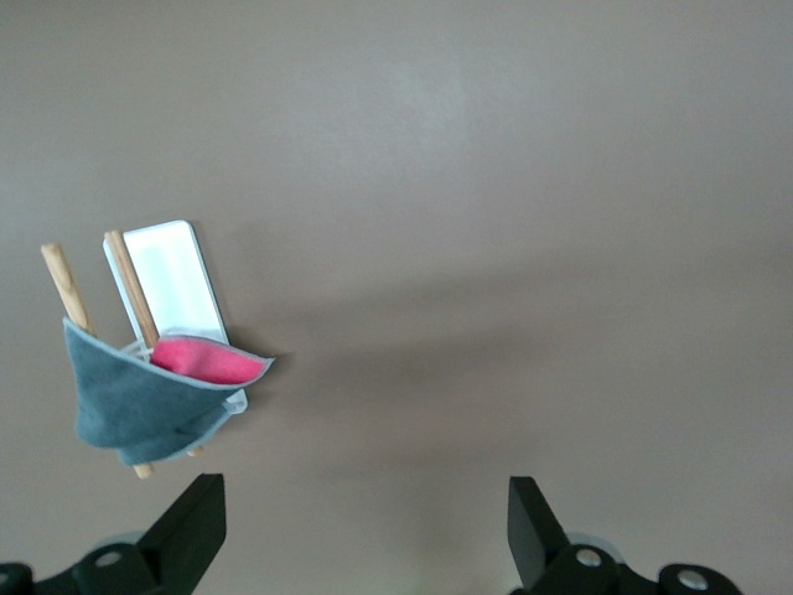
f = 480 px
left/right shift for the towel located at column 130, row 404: Left by 10 in.
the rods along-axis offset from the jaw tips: 11 in.
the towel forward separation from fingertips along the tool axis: 11 in.
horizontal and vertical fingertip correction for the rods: Left by 12 in, up by 2 in.
